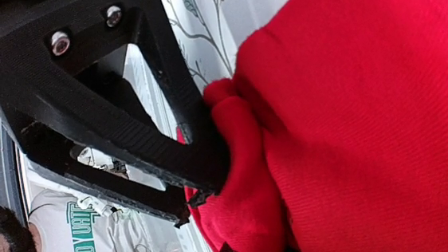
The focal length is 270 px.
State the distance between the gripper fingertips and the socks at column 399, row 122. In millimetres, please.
72 mm
